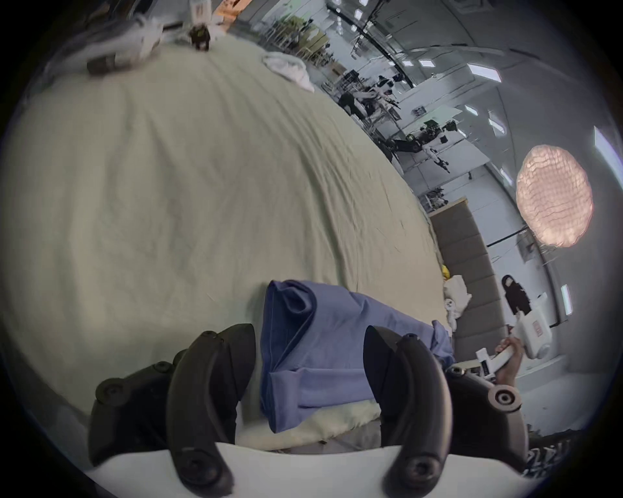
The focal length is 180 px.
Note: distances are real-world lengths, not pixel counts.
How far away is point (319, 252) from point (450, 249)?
4.186ft

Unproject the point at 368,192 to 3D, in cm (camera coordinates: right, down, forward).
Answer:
(13.6, -13.9, 41.8)

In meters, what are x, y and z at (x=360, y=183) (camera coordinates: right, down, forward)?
(0.115, -0.156, 0.406)

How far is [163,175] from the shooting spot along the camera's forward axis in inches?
4.48

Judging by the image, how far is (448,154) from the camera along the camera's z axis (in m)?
2.43

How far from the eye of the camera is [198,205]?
0.432 ft

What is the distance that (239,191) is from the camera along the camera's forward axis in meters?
0.17

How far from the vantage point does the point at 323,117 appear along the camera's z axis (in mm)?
443

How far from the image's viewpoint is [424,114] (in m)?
3.63

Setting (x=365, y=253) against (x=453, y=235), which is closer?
(x=365, y=253)

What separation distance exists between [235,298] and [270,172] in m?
0.15

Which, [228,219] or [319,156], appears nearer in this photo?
[228,219]

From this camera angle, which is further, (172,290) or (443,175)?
(443,175)

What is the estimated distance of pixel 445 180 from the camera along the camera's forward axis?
90.32 inches

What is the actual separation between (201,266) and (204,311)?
0.108ft

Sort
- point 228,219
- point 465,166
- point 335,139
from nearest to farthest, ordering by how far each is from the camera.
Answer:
point 228,219 → point 335,139 → point 465,166

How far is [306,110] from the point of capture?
1.246 feet

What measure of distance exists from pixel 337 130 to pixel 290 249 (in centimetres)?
46.3

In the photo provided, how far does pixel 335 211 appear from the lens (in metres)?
0.27

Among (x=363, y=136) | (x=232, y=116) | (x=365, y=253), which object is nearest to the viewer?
(x=232, y=116)

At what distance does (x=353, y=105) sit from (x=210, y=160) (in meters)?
4.00

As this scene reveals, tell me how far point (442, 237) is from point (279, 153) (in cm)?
135.4

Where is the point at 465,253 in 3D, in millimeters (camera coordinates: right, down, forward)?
(1028, 23, 952)
